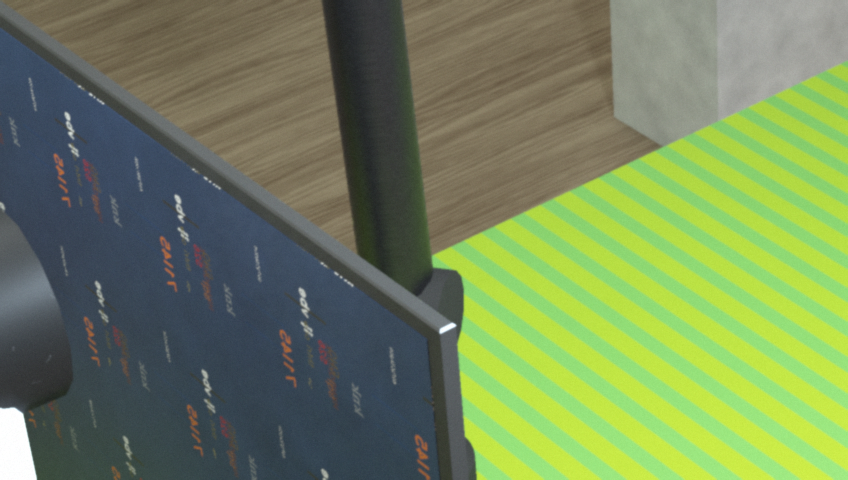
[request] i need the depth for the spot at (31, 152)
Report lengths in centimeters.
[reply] Roughly 127 cm.
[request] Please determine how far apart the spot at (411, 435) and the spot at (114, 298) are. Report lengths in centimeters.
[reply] About 27 cm, straight-line.
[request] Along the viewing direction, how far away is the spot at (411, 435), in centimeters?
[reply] Its depth is about 104 cm.
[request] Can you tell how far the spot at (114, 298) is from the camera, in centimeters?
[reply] The spot at (114, 298) sits about 125 cm away.
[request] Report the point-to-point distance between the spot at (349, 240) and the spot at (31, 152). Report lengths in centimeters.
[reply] Best guess: 195 cm.
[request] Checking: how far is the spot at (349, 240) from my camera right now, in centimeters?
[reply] That's 322 cm.
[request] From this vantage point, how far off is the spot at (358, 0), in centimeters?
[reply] I'd estimate 141 cm.
